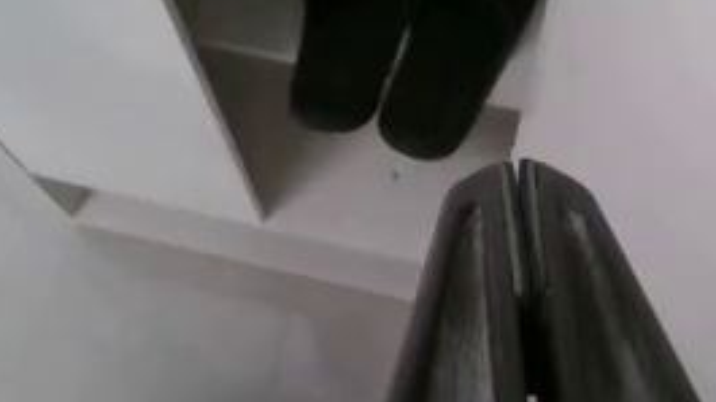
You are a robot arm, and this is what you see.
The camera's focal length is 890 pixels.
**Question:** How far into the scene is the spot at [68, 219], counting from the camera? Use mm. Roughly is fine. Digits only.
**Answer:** 1053

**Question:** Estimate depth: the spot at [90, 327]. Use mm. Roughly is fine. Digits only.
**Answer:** 1005

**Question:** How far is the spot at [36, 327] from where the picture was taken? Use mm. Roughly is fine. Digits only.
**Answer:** 1013

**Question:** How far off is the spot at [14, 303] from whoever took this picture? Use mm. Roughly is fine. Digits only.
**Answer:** 1025

